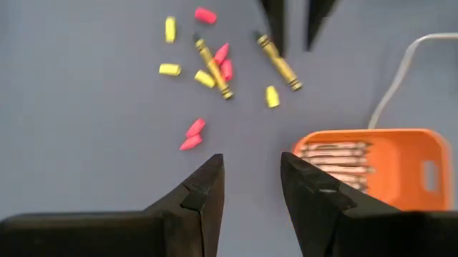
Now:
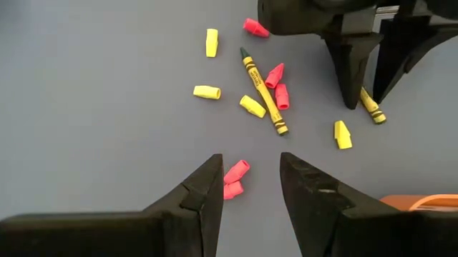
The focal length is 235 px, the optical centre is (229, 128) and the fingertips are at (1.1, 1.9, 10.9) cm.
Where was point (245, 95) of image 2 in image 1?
[199, 70]
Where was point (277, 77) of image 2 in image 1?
[223, 54]
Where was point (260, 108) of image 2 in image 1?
[210, 79]
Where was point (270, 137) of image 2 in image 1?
[219, 102]
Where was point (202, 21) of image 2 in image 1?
[160, 13]
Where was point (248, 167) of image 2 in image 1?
[204, 123]
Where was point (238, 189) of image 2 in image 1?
[197, 140]
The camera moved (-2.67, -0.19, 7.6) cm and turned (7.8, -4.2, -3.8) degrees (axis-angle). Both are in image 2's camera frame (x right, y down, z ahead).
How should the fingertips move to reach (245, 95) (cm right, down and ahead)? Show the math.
Same point in image 1: (199, 70)
Lens distortion: small
Without the rotation = (199, 70) rotated by (-7.8, 4.2, 3.8) degrees = (220, 102)
Disparity in x = 220 - 245 = -25 px
Pixels from centre = 220 - 229 = -9 px
Depth = (focal length * move right - pixels from centre * move ahead) / disparity = (235 * (-2.67) - (-9) * 7.6) / (-25) = (-627.45 - (-68.4)) / (-25) = -559.05 / (-25) = 22.4 cm
Right of the camera = (x - centre x) * depth / focal length = (245 - 229) * 22.4 / 235 = 1.5 cm
Down from the camera = (y - centre y) * depth / focal length = (95 - 128) * 22.4 / 235 = -3.1 cm
From the fingertips = (right, down, depth) - fingertips = (1.5, -3.1, 22.4) - (1.1, 1.9, 10.9) = (0.4, -5.0, 11.5) cm
Would closing now pinch that exact spot? no
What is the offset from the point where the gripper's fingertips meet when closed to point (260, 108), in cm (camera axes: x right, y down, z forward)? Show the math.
Same point in image 1: (210, 79)
Lens distortion: small
Without the rotation = (210, 79) rotated by (-7.8, 4.2, 3.8) degrees = (230, 111)
Disparity in x = 230 - 260 = -30 px
Pixels from centre = 230 - 229 = 1 px
Depth = (focal length * move right - pixels from centre * move ahead) / disparity = (235 * (-2.67) - 1 * 7.6) / (-30) = (-627.45 - 7.6) / (-30) = -635.05 / (-30) = 21.2 cm
Right of the camera = (x - centre x) * depth / focal length = (260 - 229) * 21.2 / 235 = 2.8 cm
Down from the camera = (y - centre y) * depth / focal length = (108 - 128) * 21.2 / 235 = -1.8 cm
From the fingertips = (right, down, depth) - fingertips = (2.8, -1.8, 21.2) - (1.1, 1.9, 10.9) = (1.7, -3.7, 10.3) cm
Would closing now pinch that exact spot? no
